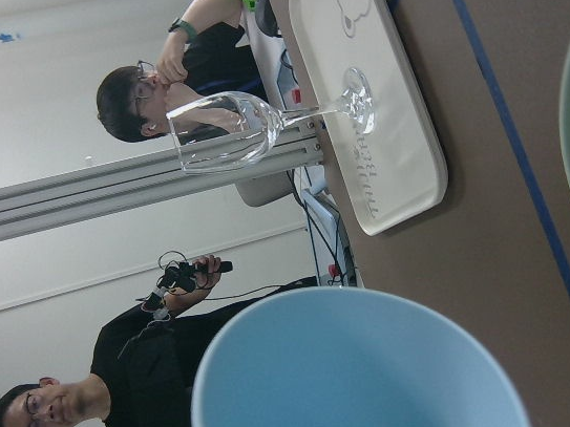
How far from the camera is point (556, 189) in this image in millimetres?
275

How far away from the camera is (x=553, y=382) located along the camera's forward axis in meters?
0.324

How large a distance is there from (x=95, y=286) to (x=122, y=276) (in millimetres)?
131

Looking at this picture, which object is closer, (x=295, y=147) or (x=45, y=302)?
(x=295, y=147)

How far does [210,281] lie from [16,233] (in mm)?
847

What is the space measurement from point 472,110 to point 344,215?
0.351 m

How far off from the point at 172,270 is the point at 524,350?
105.0 cm

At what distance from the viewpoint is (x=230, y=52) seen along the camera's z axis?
1453 millimetres

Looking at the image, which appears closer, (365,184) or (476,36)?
(476,36)

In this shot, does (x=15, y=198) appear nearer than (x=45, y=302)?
Yes

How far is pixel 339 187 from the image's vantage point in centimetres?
65.7

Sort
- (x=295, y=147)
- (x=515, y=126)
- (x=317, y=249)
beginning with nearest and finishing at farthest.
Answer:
(x=515, y=126), (x=295, y=147), (x=317, y=249)

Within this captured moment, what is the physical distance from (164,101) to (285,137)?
761 millimetres

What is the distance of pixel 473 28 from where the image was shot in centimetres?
30.6

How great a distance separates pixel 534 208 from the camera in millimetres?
297

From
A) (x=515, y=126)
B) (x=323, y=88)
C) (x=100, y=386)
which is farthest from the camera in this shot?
(x=100, y=386)

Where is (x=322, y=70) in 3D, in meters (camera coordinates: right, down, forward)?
(0.046, -0.175, 0.596)

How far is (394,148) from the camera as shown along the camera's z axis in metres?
0.462

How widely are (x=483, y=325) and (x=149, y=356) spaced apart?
94.9 cm

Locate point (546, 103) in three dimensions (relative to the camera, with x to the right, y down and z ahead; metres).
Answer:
(0.145, -0.061, 0.265)

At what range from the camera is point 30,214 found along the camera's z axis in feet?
2.015

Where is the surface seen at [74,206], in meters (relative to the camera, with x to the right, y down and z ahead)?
(-0.266, -0.009, 0.624)

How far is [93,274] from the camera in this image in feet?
7.810
